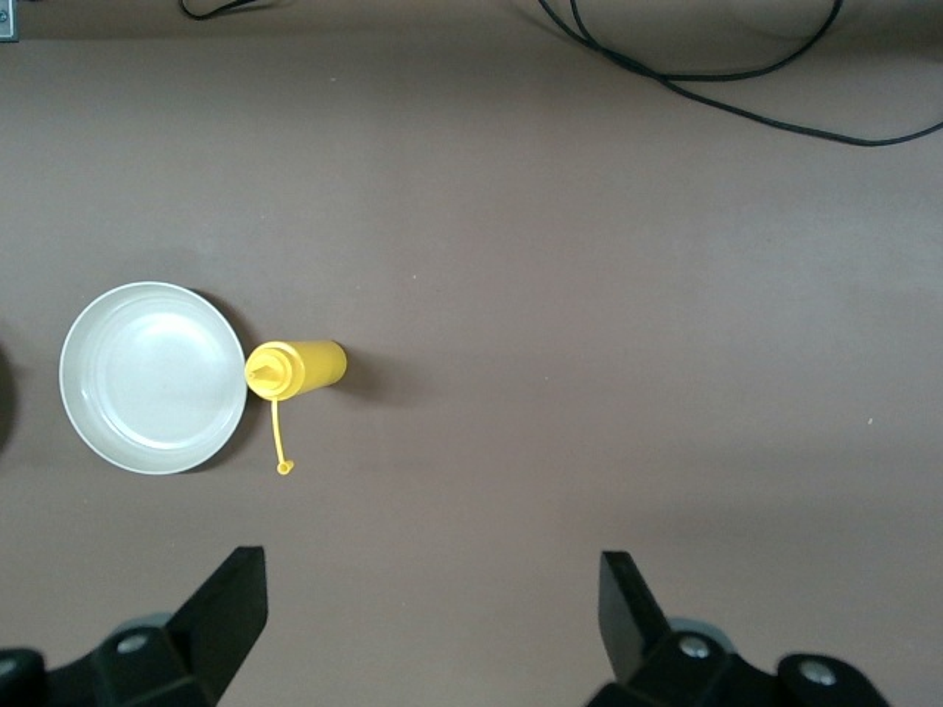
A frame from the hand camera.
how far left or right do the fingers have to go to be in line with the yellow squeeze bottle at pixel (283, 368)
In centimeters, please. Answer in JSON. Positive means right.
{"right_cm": -13.6}
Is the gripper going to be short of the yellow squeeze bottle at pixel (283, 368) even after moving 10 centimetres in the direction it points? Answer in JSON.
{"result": true}
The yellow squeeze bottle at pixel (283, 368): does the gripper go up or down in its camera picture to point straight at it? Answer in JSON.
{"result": "up"}
